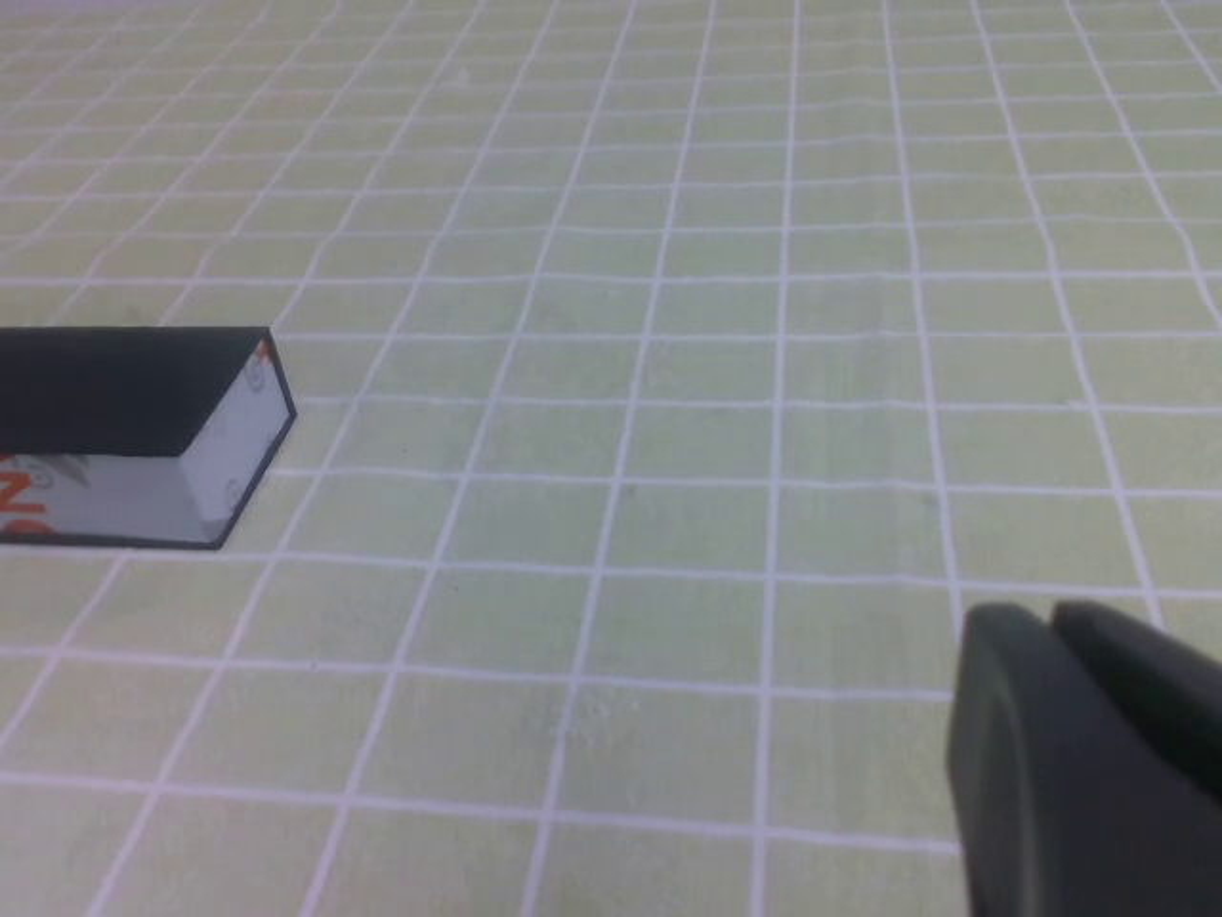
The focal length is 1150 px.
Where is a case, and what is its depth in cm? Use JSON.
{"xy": [115, 409], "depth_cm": 35.2}
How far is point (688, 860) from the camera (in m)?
0.262
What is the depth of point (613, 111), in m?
0.602
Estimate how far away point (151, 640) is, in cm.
33.0
